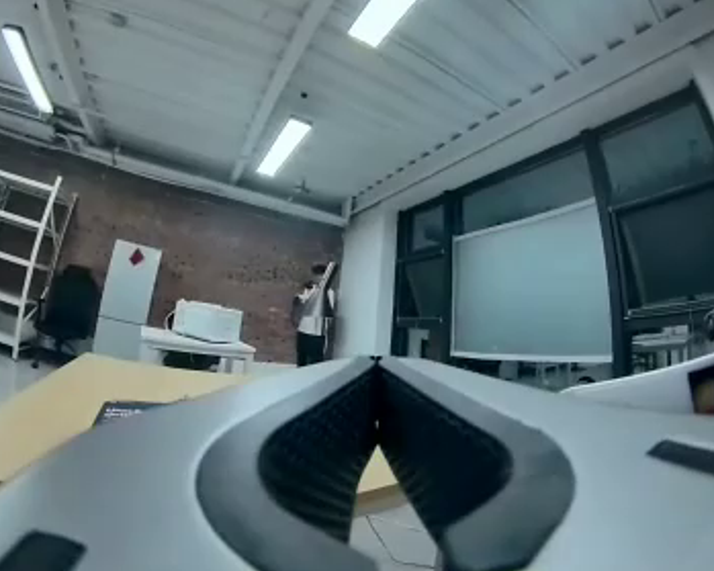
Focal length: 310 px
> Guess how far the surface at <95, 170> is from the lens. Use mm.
3223mm
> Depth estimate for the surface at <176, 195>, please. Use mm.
3775mm
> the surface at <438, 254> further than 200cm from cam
yes
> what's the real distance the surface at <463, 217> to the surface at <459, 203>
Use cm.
18.0cm
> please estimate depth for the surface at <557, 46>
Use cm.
146.1cm
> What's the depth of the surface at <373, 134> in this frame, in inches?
112.7in
